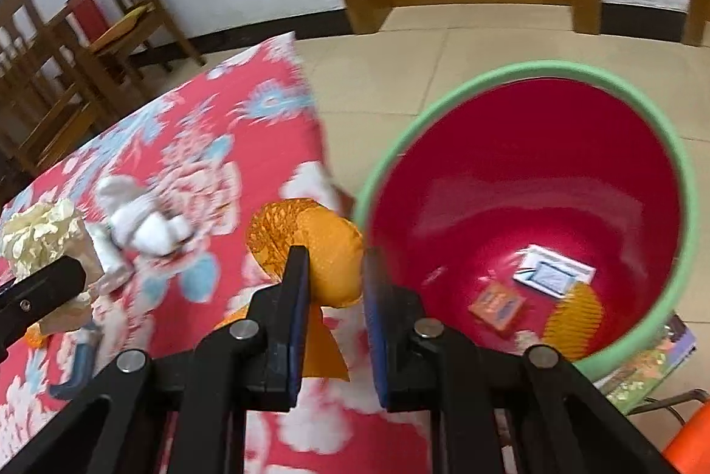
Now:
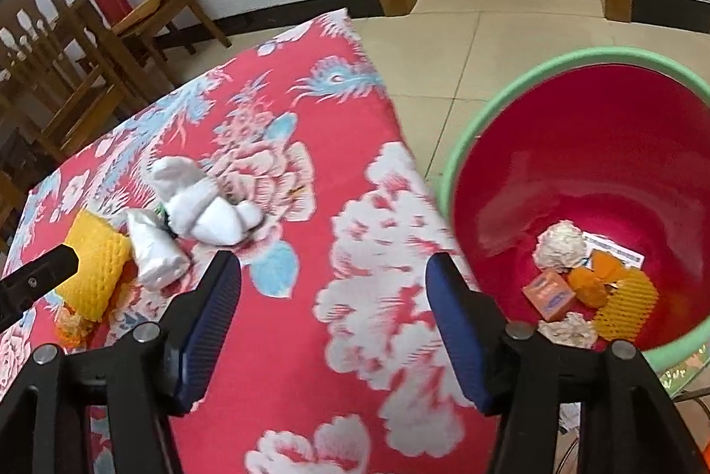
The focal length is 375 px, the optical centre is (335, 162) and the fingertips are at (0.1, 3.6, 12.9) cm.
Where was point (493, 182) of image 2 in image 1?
[428, 198]
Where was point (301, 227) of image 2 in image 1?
[224, 240]
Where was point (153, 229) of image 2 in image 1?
[102, 241]
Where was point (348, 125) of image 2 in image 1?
[275, 145]
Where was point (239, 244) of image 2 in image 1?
[170, 255]
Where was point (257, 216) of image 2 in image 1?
[187, 230]
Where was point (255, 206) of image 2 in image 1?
[186, 221]
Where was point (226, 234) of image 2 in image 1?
[159, 245]
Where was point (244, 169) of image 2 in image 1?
[183, 187]
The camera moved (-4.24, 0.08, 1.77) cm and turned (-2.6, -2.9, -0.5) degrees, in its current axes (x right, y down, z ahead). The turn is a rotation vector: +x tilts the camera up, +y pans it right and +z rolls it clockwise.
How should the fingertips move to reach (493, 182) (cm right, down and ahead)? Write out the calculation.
In image 1: (428, 198)
Lens distortion: too large to triangulate
Estimated depth: about 31.2 cm
Right of the camera: about 14.1 cm
Down from the camera: about 1.8 cm
From the fingertips = (right, down, depth) - fingertips = (14.1, 1.8, 31.2) - (0.1, 3.6, 12.9) = (14.0, -1.8, 18.3) cm
Between the fingers? no
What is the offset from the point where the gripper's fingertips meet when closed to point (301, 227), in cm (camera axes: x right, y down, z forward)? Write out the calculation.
In image 1: (224, 240)
Lens distortion: too large to triangulate
Estimated depth: about 23.4 cm
Right of the camera = (x - centre x) * depth / focal length = (301 - 335) * 23.4 / 375 = -2.1 cm
Down from the camera = (y - centre y) * depth / focal length = (227 - 162) * 23.4 / 375 = 4.1 cm
From the fingertips = (right, down, depth) - fingertips = (-2.1, 4.1, 23.4) - (0.1, 3.6, 12.9) = (-2.2, 0.5, 10.5) cm
Between the fingers? no
